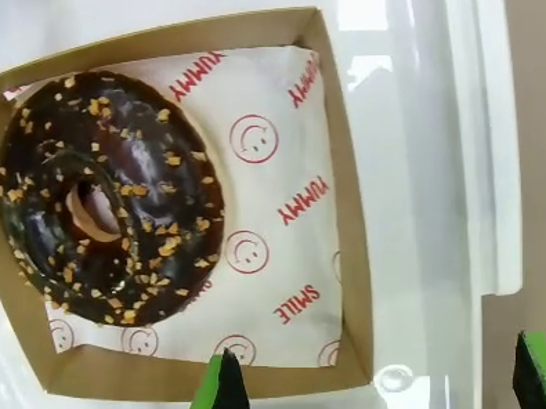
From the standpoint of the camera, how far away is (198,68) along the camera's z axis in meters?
0.17

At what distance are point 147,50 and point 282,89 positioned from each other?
0.05m

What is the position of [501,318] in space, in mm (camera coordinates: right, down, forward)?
(99, 50, 199)

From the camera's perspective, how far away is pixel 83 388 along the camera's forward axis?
200mm

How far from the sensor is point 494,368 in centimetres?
20.7

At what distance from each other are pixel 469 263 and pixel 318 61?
0.09m

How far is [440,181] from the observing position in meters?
0.17

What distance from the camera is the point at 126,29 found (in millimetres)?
170

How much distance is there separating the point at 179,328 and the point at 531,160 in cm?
16.0

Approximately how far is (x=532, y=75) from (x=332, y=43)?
0.08 metres

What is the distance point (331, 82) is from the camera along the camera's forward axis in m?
0.16

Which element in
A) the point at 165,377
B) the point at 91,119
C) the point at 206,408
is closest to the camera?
the point at 206,408

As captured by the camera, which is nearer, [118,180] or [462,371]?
[118,180]

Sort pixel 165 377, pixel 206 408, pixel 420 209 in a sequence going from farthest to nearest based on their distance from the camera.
pixel 165 377
pixel 420 209
pixel 206 408

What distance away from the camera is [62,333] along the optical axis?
20.8cm

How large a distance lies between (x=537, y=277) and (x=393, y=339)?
68 millimetres

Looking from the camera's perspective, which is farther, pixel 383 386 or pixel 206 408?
pixel 383 386

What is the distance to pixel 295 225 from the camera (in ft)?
0.61

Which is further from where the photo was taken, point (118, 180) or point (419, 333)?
point (419, 333)

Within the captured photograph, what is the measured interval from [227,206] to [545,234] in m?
0.13

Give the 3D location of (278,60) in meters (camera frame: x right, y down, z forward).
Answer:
(0.001, -0.049, 0.167)

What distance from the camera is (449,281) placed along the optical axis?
18.4 centimetres

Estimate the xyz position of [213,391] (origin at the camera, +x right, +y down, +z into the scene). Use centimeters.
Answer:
(-1.7, 5.0, 12.8)
